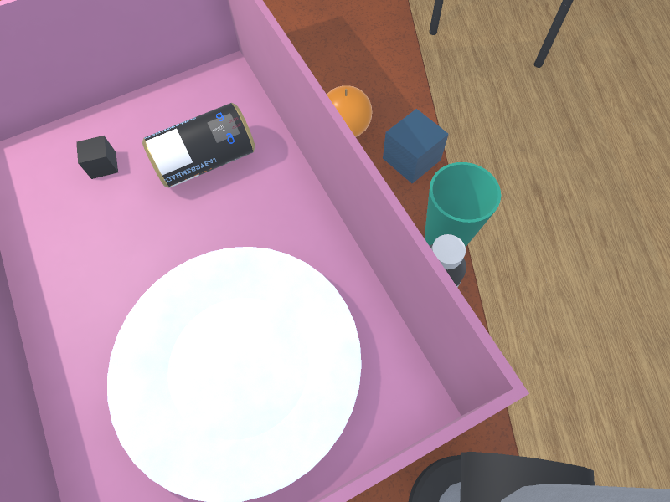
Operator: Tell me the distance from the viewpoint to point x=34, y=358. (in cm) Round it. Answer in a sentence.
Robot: I'd estimate 52 cm.
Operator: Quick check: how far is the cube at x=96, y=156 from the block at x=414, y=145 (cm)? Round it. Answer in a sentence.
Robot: They're about 39 cm apart.
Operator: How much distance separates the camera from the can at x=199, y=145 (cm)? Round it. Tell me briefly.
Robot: About 57 cm from the camera.
